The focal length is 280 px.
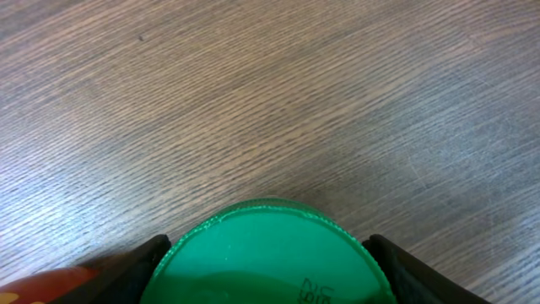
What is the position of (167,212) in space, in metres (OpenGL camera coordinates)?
(-0.062, -0.036, -0.164)

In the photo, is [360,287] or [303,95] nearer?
[360,287]

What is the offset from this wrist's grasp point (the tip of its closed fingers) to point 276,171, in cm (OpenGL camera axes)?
(0.4, 2.2, -7.3)

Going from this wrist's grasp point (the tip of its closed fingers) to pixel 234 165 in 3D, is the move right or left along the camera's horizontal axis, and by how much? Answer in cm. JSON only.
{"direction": "left", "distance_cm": 2.1}

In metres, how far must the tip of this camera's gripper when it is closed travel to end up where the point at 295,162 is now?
0.08

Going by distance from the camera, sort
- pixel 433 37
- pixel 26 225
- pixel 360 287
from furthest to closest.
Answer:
pixel 433 37, pixel 26 225, pixel 360 287

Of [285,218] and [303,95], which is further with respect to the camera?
[303,95]

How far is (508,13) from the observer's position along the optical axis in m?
0.18

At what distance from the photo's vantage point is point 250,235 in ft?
0.25

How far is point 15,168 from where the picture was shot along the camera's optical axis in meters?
0.17

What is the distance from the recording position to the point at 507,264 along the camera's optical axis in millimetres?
164

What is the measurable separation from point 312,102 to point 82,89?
0.15 metres

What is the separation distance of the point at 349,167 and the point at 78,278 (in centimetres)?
15.6

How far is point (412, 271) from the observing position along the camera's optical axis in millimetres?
68

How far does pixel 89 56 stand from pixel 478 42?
0.26 m

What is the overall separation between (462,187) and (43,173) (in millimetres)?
259

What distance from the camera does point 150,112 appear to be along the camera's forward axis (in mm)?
171

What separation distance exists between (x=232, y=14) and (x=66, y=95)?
0.389ft

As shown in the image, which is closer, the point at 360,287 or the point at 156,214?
the point at 360,287

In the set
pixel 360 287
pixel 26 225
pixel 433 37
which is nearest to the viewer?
pixel 360 287

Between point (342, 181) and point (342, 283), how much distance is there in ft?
0.33

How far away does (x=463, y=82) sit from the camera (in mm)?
178

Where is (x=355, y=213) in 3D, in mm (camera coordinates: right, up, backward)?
(51, -36, -166)

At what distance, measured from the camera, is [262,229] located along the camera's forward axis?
0.248 feet

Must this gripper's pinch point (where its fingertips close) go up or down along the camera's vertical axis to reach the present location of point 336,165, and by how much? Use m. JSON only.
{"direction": "up", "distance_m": 0.026}

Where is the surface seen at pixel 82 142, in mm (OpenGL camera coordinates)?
(-117, 7, -168)

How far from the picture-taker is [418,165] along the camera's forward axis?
170 millimetres
